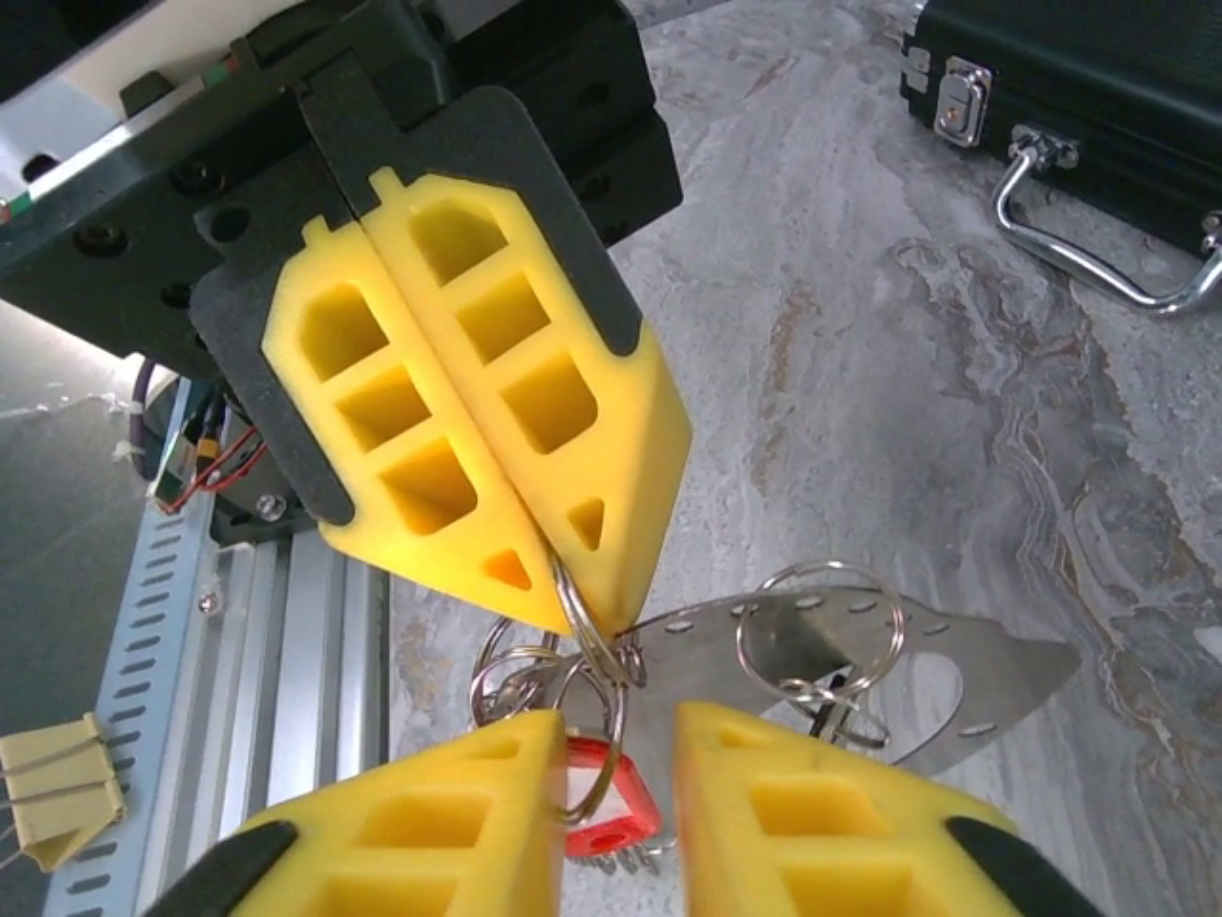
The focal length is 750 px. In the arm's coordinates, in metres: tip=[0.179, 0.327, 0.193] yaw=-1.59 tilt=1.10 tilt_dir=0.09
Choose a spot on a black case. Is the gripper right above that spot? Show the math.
Black case: pixel (1110, 75)
Spot straight below the gripper: (738, 907)
Offset right in the picture: about 0.195 m
Offset up in the picture: about 0.288 m
Picture right, in the arm's axes = (cos(yaw), sin(yaw)) = (cos(-1.59), sin(-1.59)) = (-0.019, -1.000)
Picture up, in the arm's axes = (-sin(yaw), cos(yaw)) = (1.000, -0.019)
Move = offset right * picture right + offset up * picture up = 0.195 * (-0.019, -1.000) + 0.288 * (1.000, -0.019) = (0.284, -0.200) m
New position = tip + move = (0.179, 0.327) + (0.284, -0.200) = (0.463, 0.127) m
Length of the move = sqrt(0.284^2 + (-0.200)^2) = 0.347 m
Lined up (within 0.02 m)? 0.347 >= 0.02, so no
